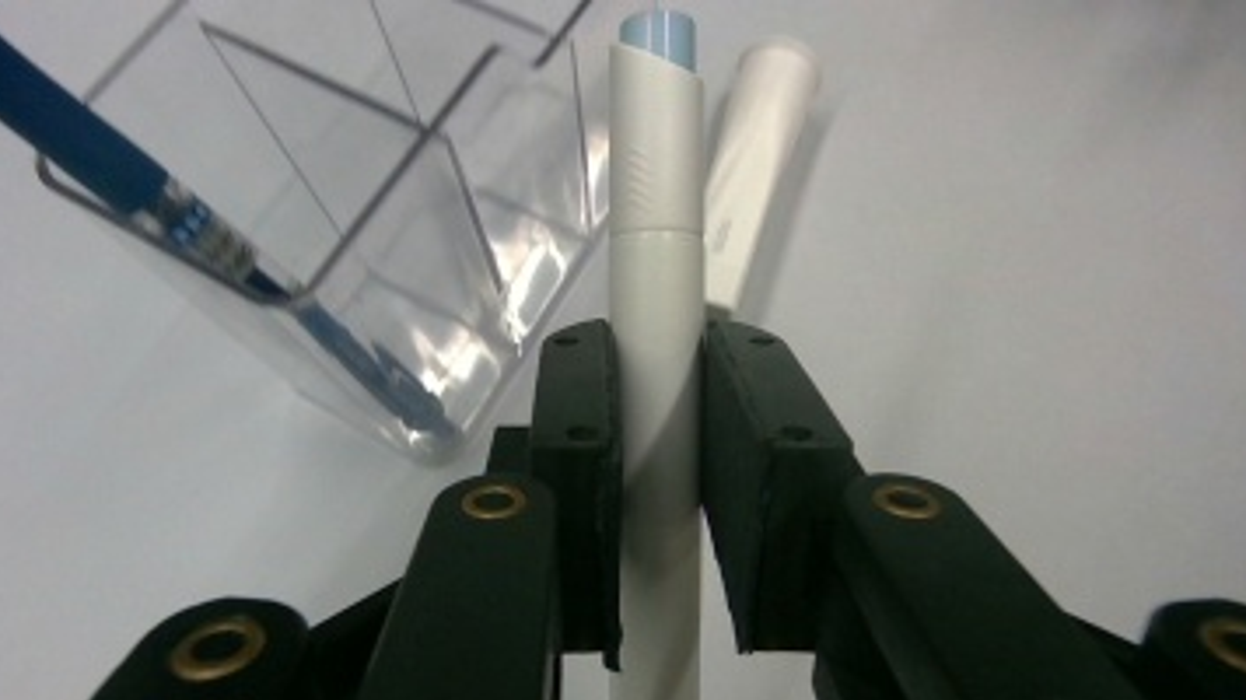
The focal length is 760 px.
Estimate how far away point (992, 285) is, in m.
0.225
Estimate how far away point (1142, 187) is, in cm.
23.3
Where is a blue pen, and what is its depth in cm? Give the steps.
Position in the image: (159, 208)
Edge pixels: (147, 232), (183, 185)
Size in pixels = sqrt((183 - 147)**2 + (232 - 185)**2) = 59 px
Real size ~ 1.1 cm
Distance from the camera = focal length * real size / size in pixels = 760 * 1.1 / 59 = 14.2 cm
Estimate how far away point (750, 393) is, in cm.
8.6
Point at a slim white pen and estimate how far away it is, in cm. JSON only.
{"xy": [652, 82], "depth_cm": 8.7}
